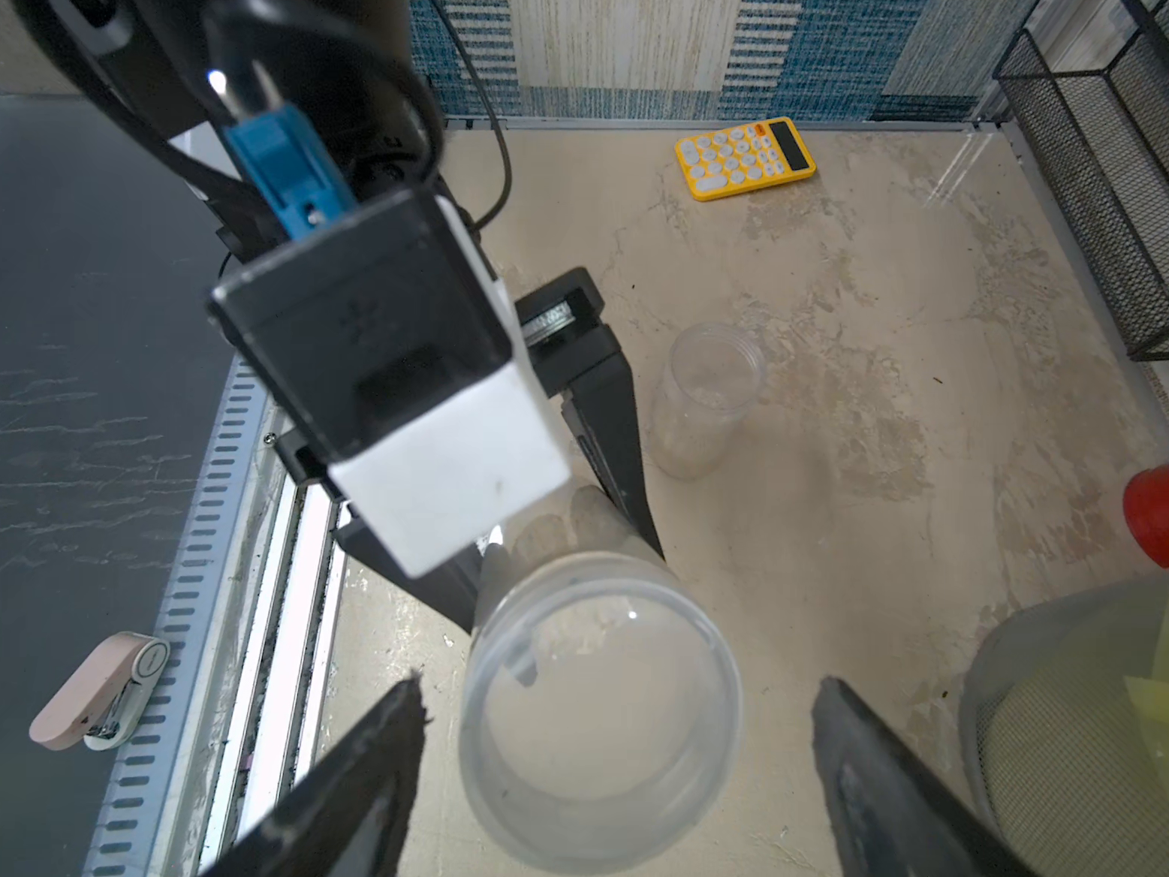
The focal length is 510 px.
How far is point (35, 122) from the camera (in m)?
0.555
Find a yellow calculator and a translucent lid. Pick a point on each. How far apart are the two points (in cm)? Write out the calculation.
Yellow calculator: at (744, 158), depth: about 56.2 cm
Translucent lid: at (604, 686), depth: about 9.1 cm
Gap across the image: about 35.4 cm
Depth gap = 56.2 - 9.1 = 47.1 cm
Total distance = sqrt(gap across the image^2 + depth gap^2) = sqrt(35.4^2 + 47.1^2) = 58.9 cm
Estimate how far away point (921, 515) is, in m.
0.423
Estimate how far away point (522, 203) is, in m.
0.542
